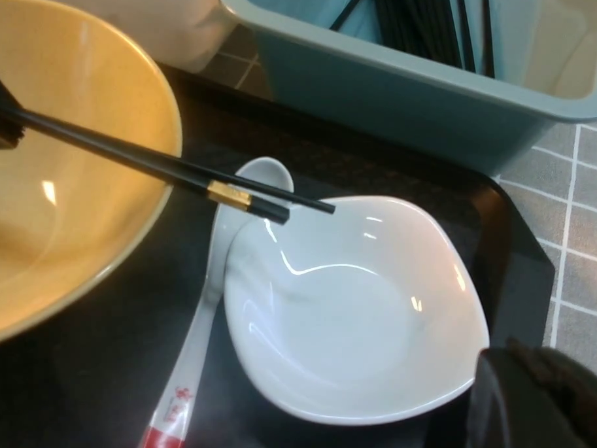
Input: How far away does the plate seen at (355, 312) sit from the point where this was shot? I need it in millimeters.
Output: 320 millimeters
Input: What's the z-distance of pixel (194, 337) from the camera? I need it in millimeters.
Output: 305 millimeters
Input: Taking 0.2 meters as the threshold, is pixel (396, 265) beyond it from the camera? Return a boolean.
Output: true
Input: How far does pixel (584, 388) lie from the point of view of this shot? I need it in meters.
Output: 0.090 meters
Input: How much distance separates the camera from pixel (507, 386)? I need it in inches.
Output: 3.7 inches
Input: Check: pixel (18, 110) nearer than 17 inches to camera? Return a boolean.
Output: true
